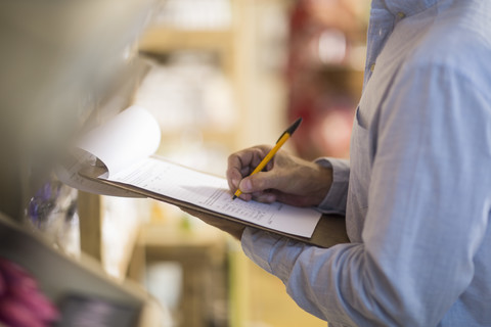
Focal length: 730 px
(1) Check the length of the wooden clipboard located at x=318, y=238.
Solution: 310 mm
